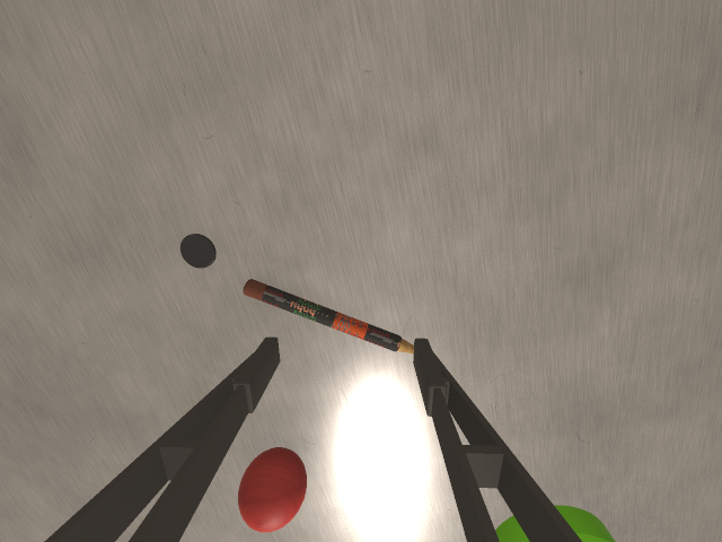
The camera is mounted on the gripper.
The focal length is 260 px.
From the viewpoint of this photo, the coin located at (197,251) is 14.9 cm away.
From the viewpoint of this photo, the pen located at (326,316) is 14.9 cm away.
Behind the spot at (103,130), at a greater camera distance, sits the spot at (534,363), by 2.8 cm.
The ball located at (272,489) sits 15.6 cm from the camera.
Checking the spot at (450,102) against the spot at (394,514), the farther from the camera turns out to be the spot at (394,514).
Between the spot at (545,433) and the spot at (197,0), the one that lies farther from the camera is the spot at (545,433).
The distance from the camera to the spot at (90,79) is 12.8 cm.
